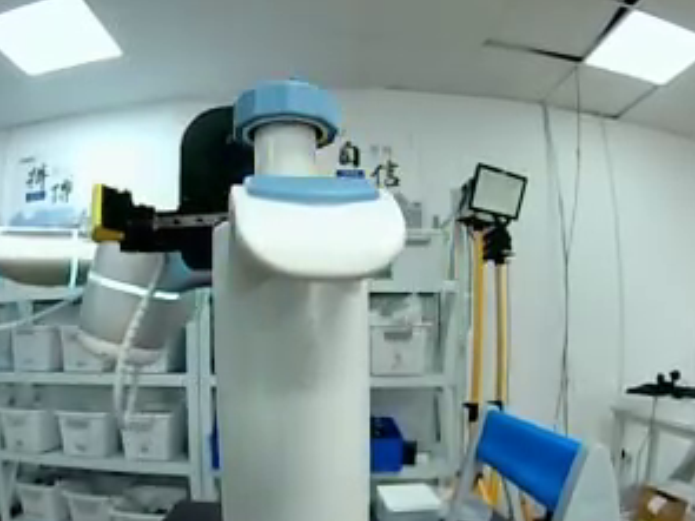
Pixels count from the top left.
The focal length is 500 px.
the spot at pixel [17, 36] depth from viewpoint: 1.9m
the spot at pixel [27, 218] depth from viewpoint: 2.7m
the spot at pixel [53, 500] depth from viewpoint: 2.0m
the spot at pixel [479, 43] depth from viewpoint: 2.4m
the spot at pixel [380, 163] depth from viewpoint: 2.9m
